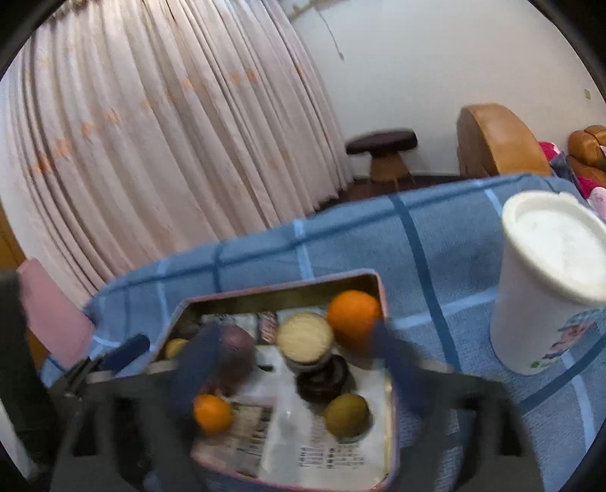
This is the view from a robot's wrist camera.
Q1. Quick one: depth of the spot at column 344, row 432? Give it in centimeters. A rough figure will do. Format: JSON
A1. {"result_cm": 11}

Q2. How far is it from the spot at column 481, row 304 over to the spot at column 392, row 270? Give it in centimeters. A rough figure will do. Format: JSON
A2. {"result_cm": 9}

Q3. depth of the spot at column 344, row 189
Give it in centimeters. A rough figure will do. Format: JSON
A3. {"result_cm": 228}

Q4. In this image, which is closer: the spot at column 137, row 344 or the spot at column 367, row 161? Format: JSON
A4. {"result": "spot at column 137, row 344"}

Q5. Guess how far the spot at column 481, row 304 is from the lens. Give it in centimeters. A rough figure will do. Format: JSON
A5. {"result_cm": 15}

